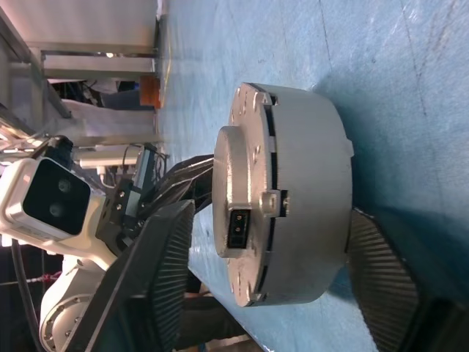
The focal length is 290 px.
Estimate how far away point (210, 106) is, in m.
0.312
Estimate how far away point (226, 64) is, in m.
0.256
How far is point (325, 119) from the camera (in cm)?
9.3
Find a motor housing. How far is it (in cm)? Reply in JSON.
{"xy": [312, 183], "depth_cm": 8.6}
